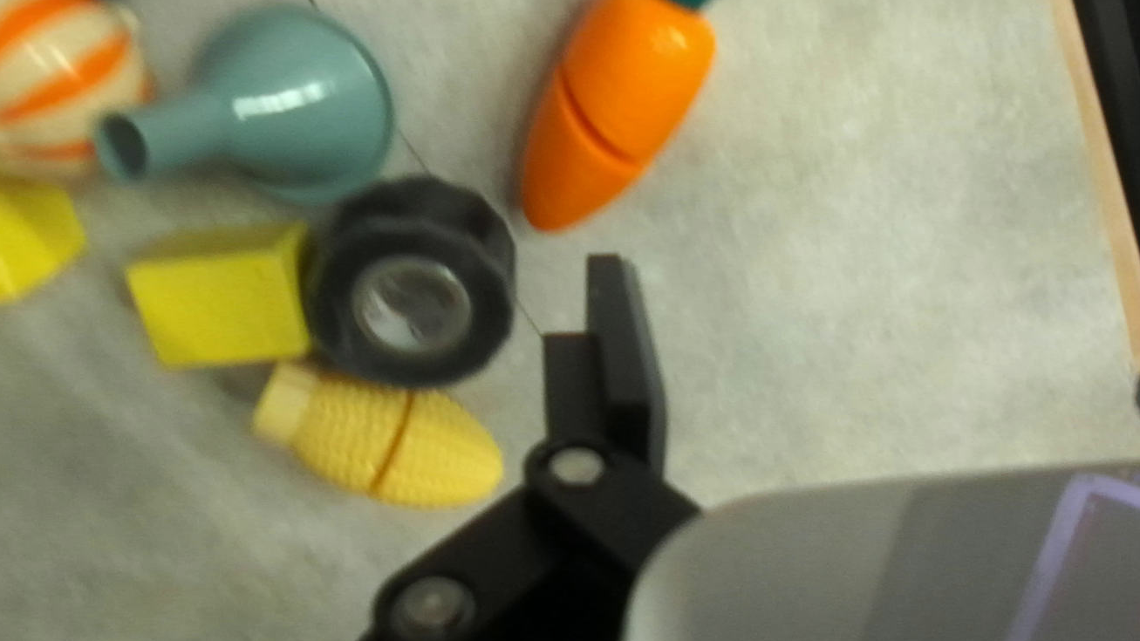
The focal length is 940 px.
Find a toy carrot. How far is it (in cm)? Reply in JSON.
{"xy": [628, 77], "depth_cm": 21.7}
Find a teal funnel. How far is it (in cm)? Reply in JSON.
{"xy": [279, 112], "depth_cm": 22.4}
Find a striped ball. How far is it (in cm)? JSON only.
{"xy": [30, 60], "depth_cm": 19.7}
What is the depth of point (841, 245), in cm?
27.8
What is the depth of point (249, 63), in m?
0.224
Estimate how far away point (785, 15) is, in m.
0.242
